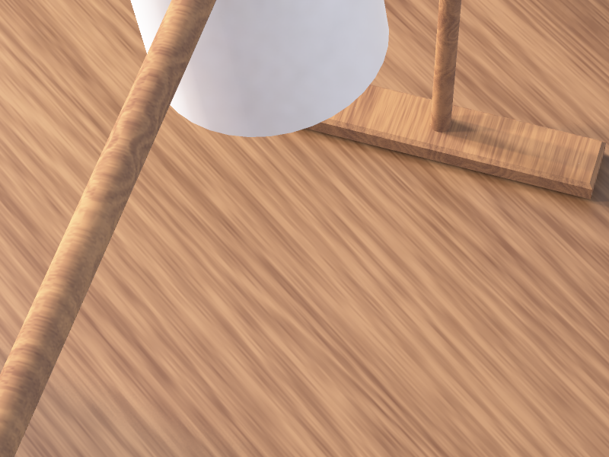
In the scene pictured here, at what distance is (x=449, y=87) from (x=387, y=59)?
77 mm

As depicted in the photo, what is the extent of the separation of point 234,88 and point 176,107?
3.5 centimetres

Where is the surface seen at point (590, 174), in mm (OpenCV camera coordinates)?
(138, -26, 1026)

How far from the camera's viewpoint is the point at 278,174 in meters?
1.041

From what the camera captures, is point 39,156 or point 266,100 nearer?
point 266,100

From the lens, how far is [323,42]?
68.4cm

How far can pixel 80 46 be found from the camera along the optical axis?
1087 mm

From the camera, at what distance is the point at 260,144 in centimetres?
105.2

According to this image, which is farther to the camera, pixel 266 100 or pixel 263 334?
pixel 263 334

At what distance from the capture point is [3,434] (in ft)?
1.471

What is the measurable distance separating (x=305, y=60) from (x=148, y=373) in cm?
32.5

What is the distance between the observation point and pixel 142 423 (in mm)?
963

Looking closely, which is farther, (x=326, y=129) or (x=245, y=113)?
(x=326, y=129)

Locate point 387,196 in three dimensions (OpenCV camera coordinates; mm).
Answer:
(41, -16, 1034)

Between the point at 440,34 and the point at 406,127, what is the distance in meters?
0.074

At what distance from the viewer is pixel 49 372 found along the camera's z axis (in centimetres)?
46.1

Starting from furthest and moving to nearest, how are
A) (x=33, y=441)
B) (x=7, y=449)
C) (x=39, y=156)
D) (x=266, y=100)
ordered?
1. (x=39, y=156)
2. (x=33, y=441)
3. (x=266, y=100)
4. (x=7, y=449)

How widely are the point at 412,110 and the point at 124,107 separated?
558 mm

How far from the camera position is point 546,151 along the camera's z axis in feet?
3.390

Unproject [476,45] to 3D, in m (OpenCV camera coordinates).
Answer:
(0.088, -0.094, 1.087)

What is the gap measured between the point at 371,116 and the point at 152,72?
549 mm

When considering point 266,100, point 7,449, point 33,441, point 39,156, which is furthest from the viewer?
point 39,156

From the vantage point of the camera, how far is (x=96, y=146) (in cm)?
105.1
